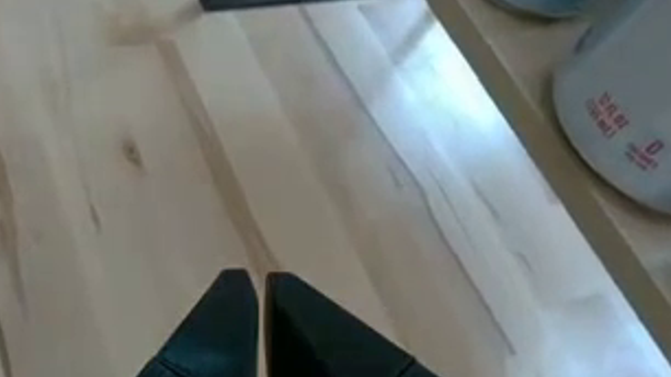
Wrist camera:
How far from the point at (360,338) is the point at (154,191)? I need it in cm. Digits only.
26.7
Which of these is closer to the viewer: the point at (597,189) or the point at (126,141)?
point at (597,189)
Does the point at (273,222) lie beyond 27 cm of the camera? Yes or no?
Yes
How much distance separates the camera from the point at (360,338)? I need it in cm. Digits only.
8.3
how far is it the point at (273,222) to the point at (191,198)
I need it in cm. Digits only.
4.2
I'd like the distance from the camera to the point at (191,198). I need it in cm. Digits only.
34.2
Give the depth of the point at (154,191) relative to the camera. I need it in cm. Digits only.
33.5
Determine the distance from the point at (597,189) to the point at (275,55). I need it in cm. Digits only.
23.4
